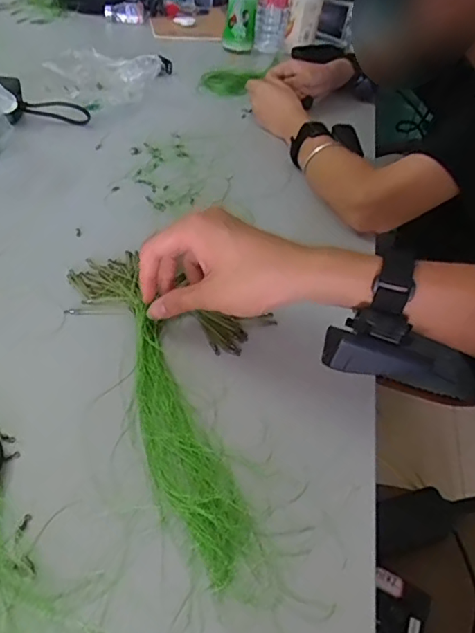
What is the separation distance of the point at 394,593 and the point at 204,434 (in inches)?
13.81

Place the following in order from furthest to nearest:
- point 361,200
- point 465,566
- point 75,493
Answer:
point 465,566, point 361,200, point 75,493

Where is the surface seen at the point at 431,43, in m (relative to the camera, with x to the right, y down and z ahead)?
(0.331, -0.468, 0.901)

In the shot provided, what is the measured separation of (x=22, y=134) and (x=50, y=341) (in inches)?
15.44

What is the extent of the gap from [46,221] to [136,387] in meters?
0.252

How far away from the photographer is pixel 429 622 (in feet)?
1.929

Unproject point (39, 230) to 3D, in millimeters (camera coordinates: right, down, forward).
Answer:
(-210, -92, 539)

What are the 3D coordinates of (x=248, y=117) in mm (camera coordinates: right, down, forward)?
(18, -316, 820)

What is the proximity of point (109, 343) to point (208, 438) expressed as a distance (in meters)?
0.119

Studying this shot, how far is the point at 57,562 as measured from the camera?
30.8 centimetres

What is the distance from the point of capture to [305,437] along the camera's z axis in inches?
15.82

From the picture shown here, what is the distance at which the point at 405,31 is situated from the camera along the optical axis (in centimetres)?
95.6

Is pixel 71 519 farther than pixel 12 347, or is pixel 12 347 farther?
pixel 12 347

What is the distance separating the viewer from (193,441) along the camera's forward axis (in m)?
0.375

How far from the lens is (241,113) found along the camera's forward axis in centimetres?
83.3

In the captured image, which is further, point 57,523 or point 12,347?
point 12,347

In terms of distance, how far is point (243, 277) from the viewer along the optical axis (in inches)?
15.19

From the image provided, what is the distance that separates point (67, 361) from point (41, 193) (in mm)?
260

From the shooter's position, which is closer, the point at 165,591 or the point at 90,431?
the point at 165,591

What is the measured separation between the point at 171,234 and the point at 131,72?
51.9 cm

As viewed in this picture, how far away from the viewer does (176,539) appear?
1.068 feet

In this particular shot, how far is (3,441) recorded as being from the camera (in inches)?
14.13

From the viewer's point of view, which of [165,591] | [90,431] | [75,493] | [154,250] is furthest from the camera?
[154,250]
